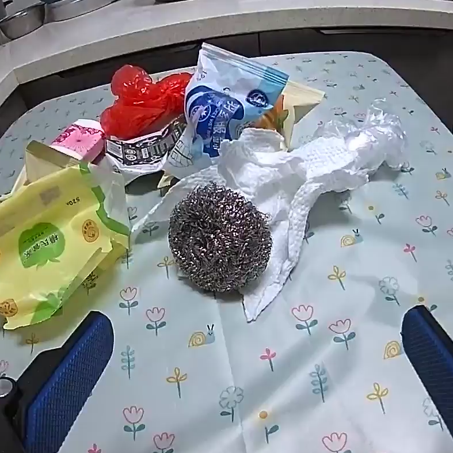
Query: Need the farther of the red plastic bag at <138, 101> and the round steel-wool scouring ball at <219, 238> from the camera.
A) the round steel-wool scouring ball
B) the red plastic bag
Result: B
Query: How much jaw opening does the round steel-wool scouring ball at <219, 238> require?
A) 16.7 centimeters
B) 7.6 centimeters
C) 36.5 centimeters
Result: B
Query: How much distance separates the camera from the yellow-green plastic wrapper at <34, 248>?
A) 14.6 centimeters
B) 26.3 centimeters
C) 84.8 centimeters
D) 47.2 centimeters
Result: B
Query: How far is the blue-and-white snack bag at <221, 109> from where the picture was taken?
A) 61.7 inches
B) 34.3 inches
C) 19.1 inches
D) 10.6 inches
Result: D
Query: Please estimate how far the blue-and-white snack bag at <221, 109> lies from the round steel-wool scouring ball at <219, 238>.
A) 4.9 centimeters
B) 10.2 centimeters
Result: B
